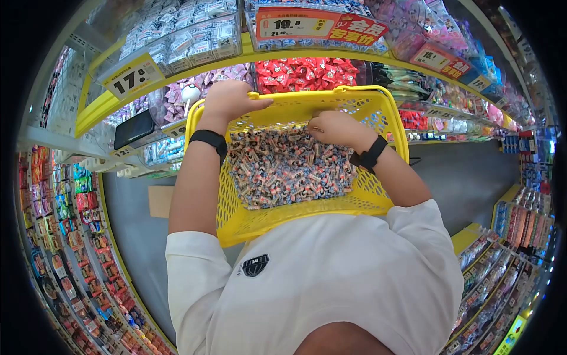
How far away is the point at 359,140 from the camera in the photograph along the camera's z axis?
1.101 ft

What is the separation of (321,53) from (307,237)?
0.30 meters

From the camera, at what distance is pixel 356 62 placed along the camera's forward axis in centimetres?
36.8

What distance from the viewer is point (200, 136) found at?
0.886ft

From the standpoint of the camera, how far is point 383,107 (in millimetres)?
383

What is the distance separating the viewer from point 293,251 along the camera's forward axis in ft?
0.73

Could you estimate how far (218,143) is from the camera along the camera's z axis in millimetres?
283

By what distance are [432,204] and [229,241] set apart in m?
0.41

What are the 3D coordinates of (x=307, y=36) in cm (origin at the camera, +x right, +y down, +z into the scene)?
(2.3, -20.6, 19.0)

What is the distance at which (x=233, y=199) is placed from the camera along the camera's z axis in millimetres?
512

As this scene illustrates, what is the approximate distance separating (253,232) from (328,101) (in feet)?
1.08

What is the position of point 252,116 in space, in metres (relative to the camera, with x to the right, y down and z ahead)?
(-0.091, -0.162, 0.407)

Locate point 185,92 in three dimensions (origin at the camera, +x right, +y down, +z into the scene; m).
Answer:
(-0.237, -0.207, 0.321)

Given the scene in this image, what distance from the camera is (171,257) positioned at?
0.627 ft

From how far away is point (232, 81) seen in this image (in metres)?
0.30
